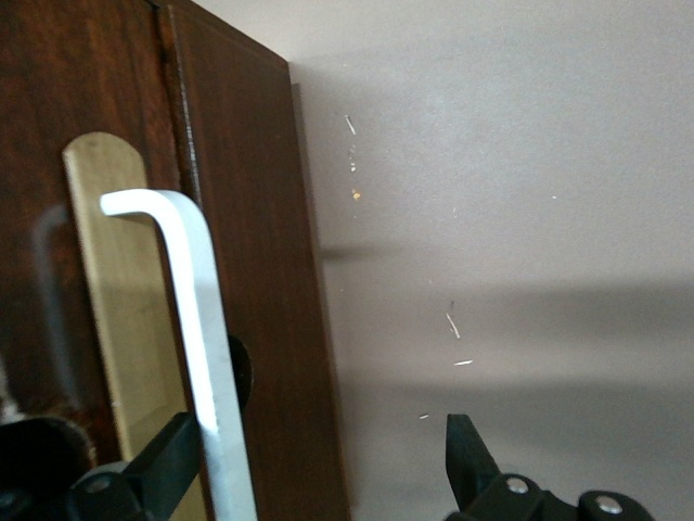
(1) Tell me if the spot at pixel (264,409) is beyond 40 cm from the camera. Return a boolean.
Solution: False
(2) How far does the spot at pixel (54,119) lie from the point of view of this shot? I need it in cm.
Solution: Depth: 12.5 cm.
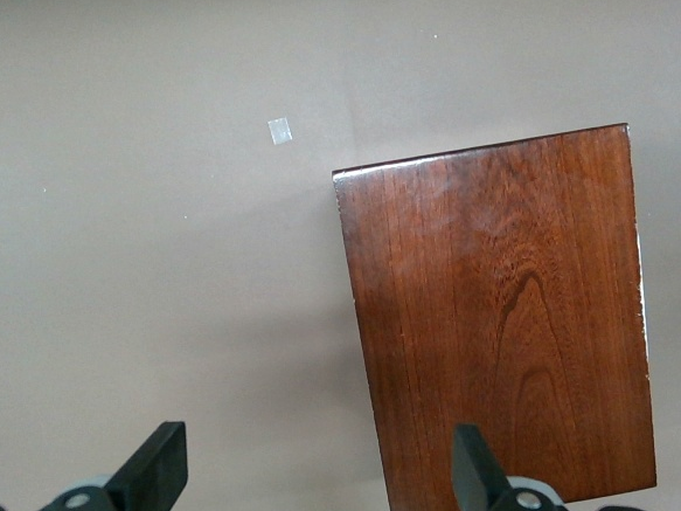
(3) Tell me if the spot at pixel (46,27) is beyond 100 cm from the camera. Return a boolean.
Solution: False
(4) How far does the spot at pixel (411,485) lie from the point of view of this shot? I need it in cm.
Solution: Depth: 41.5 cm.
